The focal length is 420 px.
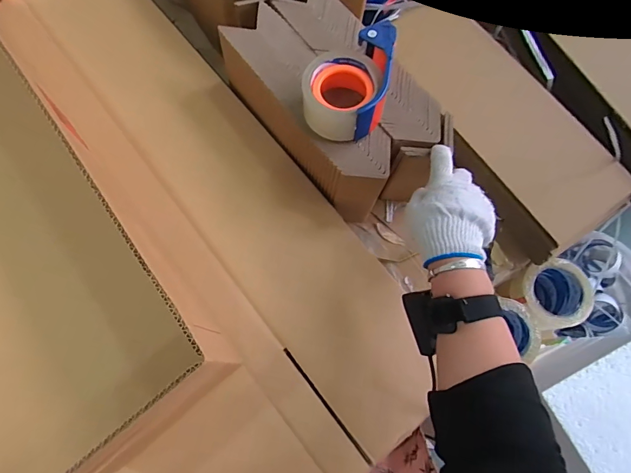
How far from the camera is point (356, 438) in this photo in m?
0.510

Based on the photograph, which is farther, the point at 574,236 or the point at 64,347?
the point at 574,236

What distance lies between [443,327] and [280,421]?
0.233 m

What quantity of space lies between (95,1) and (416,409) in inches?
33.27

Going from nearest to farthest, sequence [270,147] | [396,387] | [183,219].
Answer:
[396,387]
[183,219]
[270,147]

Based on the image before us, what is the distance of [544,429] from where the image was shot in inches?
13.91

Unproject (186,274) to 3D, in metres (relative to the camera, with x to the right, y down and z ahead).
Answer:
(-0.170, 0.050, 0.547)

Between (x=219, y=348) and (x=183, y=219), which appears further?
(x=183, y=219)

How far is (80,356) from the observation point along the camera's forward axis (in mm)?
516

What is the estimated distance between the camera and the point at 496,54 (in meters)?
0.718

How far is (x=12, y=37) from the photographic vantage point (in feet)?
2.284

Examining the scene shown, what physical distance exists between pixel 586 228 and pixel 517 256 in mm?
113

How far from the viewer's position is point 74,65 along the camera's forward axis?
0.690 m

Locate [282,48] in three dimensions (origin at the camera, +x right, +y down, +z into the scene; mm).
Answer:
(-46, -261, 578)

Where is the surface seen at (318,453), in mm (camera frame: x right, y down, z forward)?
(3, 261, 501)

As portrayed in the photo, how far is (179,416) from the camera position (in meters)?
0.502

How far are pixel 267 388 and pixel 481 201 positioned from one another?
13.23 inches

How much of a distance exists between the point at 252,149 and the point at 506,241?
432 millimetres

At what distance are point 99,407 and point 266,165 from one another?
0.392m

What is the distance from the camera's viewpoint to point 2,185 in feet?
1.967

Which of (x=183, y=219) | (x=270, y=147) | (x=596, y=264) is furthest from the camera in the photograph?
(x=596, y=264)

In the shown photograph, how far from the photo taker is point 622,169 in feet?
1.994

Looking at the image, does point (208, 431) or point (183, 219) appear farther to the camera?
point (183, 219)
